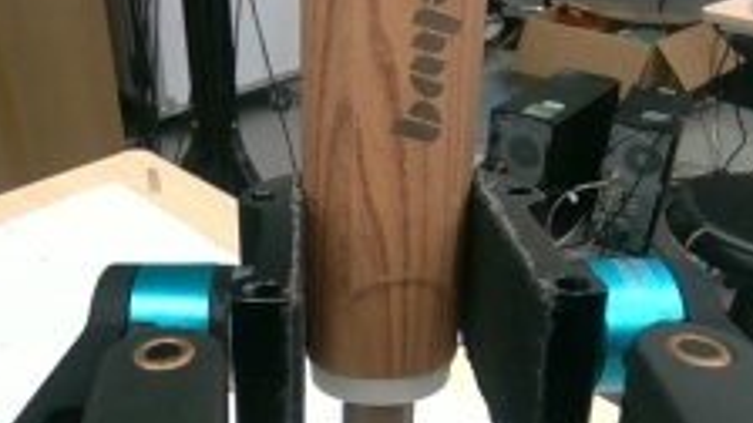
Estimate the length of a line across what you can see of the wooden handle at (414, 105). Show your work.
Actual size ≈ 2.2 cm
Opposite edges: (304, 105), (475, 105)
Apparent size = 475 - 304 = 171 px
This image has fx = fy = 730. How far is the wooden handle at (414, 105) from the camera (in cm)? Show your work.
Depth = focal length · actual size / apparent size = 730 · 2.2 / 171 = 9.4 cm
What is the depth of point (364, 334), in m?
0.095
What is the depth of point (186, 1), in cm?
154.6
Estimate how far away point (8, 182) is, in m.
2.089
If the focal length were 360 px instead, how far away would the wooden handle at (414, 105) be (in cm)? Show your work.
Depth = focal length · actual size / apparent size = 360 · 2.2 / 171 = 4.6 cm
